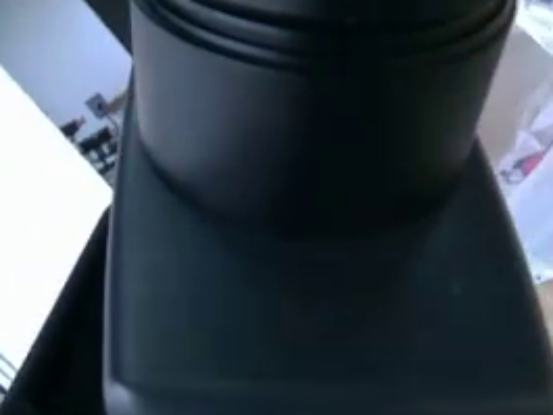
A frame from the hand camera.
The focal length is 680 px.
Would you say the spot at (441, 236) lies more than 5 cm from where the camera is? Yes.
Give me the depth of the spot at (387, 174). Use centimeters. I'd estimate 6.6 cm.
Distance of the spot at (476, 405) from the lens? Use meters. Approximately 0.060 m.
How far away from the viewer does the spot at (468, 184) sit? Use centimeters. About 7.6 cm.
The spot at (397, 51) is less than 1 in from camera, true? No.
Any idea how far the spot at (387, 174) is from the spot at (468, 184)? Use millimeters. That's roughly 14 mm.
